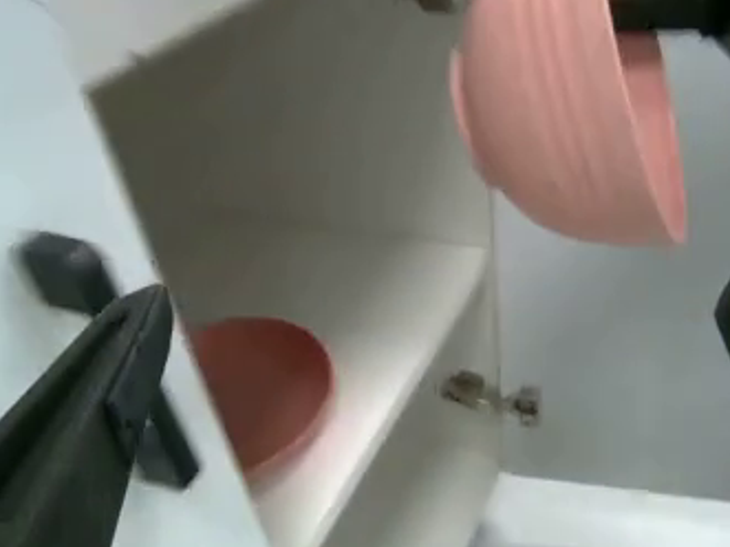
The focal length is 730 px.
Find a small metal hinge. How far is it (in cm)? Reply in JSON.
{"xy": [468, 391], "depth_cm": 76.7}
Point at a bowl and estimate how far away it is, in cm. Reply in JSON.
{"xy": [265, 365], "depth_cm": 54.6}
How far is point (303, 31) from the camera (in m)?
0.595
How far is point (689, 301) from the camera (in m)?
0.636
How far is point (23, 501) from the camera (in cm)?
8.3
